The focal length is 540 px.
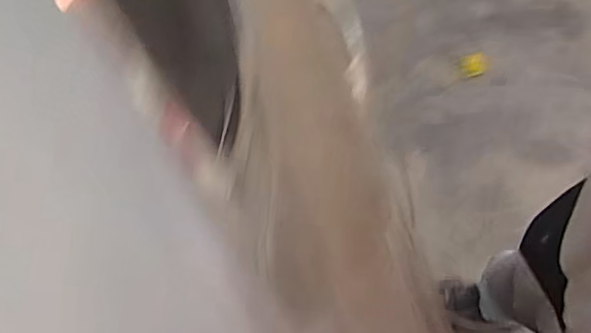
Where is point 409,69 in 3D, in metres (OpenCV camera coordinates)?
(0.349, -0.297, 1.661)

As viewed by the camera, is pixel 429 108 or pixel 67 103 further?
pixel 429 108

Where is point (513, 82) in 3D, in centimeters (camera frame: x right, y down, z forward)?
(67.7, -26.1, 168.8)

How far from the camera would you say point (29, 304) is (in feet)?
0.883

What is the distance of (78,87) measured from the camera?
1.100 ft

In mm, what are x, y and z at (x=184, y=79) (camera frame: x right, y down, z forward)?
(-95, -74, 463)

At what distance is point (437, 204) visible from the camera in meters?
1.569

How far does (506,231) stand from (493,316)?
0.354m

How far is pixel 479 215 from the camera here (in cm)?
158.2

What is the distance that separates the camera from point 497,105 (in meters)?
1.662

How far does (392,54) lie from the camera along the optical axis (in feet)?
5.443

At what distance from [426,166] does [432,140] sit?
89 mm

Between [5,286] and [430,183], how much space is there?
1406 mm

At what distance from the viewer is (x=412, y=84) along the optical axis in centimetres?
165.2

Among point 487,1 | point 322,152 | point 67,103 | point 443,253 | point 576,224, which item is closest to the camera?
point 67,103

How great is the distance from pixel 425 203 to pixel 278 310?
1231 mm

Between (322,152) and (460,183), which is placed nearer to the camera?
(322,152)

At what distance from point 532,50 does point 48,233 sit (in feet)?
5.653

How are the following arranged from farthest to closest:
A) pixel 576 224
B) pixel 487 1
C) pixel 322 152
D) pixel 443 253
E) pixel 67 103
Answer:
pixel 487 1 > pixel 443 253 > pixel 322 152 > pixel 576 224 > pixel 67 103

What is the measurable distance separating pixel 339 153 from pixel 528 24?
1408 millimetres

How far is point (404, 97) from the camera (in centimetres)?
162.9

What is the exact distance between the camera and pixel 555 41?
171.7 cm
